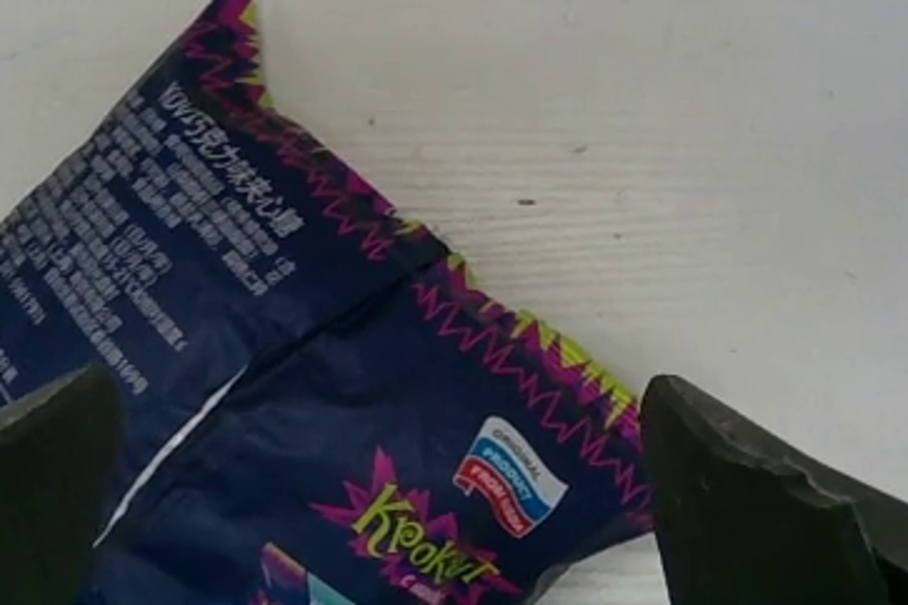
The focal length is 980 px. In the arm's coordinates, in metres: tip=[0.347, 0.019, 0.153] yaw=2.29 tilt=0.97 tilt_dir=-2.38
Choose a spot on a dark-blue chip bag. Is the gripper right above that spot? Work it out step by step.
Dark-blue chip bag: at (436, 451)
Going straight down, the gripper lands at: (416, 390)
Offset right in the image ≈ 0.005 m
Offset up in the image ≈ -0.015 m
Image right, in the arm's axes = (cos(yaw), sin(yaw)) = (cos(2.29), sin(2.29)) = (-0.659, 0.752)
Image up, in the arm's axes = (-sin(yaw), cos(yaw)) = (-0.752, -0.659)
Move = offset right × image right + offset up × image up = 0.005 × (-0.659, 0.752) + (-0.015) × (-0.752, -0.659) = (0.008, 0.014) m
Goal = tip + move = (0.347, 0.019) + (0.008, 0.014) = (0.355, 0.033) m
Distance to move = √(0.008² + 0.014²) = 0.016 m
Lined up (within 0.02 m)? 0.016 < 0.02, so yes
